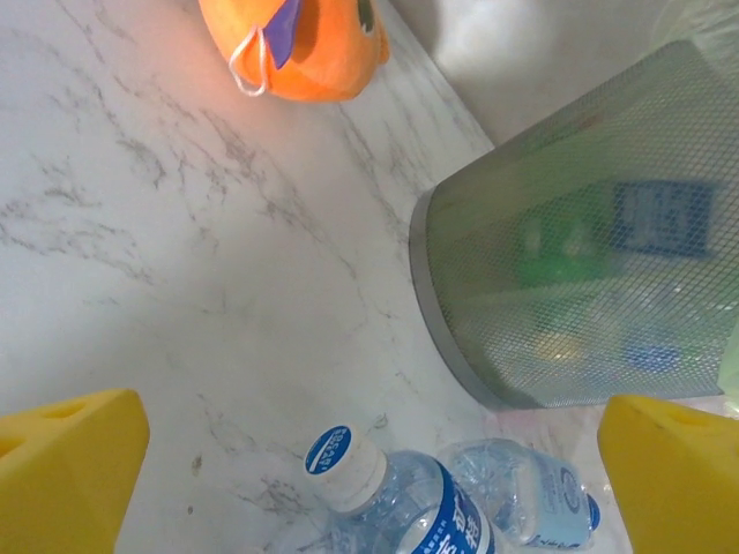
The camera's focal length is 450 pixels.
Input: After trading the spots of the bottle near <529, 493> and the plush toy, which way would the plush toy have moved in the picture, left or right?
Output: right
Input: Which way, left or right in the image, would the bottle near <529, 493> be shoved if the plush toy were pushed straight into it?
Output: right
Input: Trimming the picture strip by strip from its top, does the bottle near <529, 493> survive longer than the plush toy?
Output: yes
